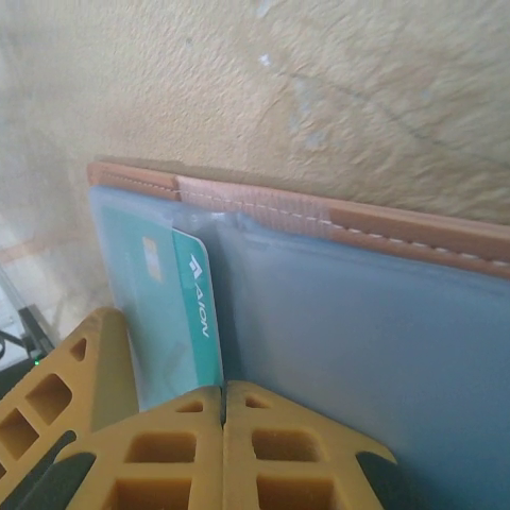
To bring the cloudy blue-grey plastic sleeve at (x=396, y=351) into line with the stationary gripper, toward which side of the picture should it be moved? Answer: Left.
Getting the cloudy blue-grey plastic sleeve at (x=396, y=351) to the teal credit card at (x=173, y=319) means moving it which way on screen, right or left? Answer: Left.
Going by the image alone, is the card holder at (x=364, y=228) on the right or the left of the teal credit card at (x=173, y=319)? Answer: Right.
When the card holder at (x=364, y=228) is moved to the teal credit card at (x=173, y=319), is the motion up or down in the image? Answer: Down.
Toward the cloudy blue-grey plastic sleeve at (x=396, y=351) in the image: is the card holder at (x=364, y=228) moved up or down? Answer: Down.
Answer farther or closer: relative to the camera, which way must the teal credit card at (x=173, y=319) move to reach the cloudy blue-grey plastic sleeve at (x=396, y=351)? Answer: Closer.
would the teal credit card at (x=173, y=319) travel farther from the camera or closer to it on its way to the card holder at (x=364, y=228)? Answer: Closer.
